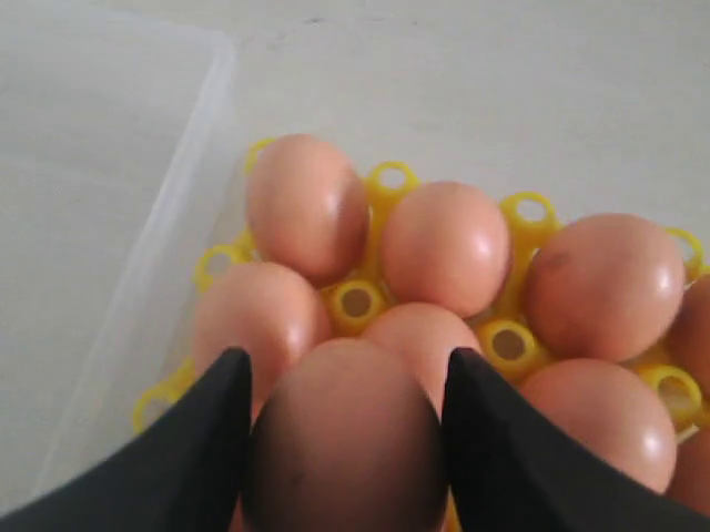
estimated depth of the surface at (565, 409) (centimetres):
14
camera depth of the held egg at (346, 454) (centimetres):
10
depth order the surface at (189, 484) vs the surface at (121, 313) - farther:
surface at (121, 313)
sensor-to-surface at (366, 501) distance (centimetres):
9
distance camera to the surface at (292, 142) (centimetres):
18
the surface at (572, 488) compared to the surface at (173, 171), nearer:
surface at (572, 488)
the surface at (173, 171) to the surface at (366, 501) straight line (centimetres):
18
